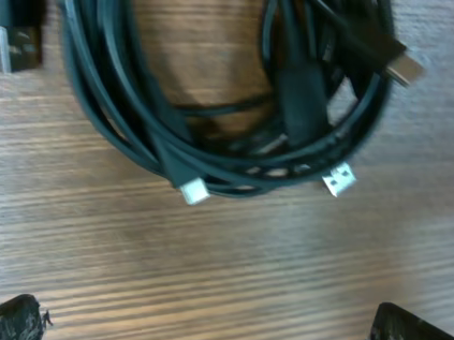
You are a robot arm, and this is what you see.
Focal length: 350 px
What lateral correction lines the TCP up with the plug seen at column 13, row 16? left 2.0 in
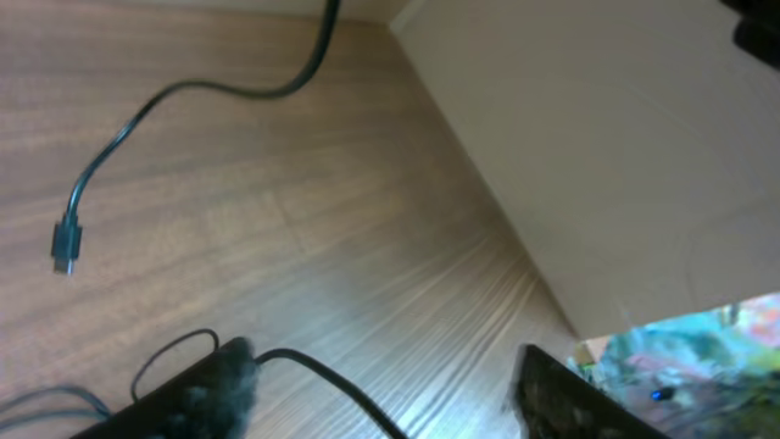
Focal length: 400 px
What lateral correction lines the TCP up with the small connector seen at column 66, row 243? left 11.3 in
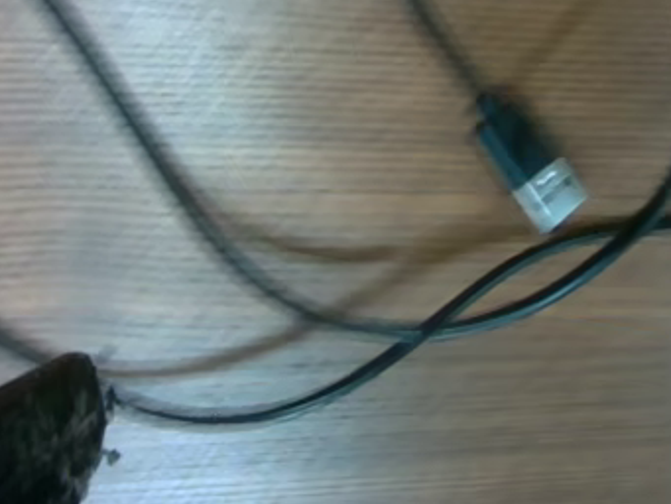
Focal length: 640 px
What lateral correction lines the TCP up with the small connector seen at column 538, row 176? right 1.2 in
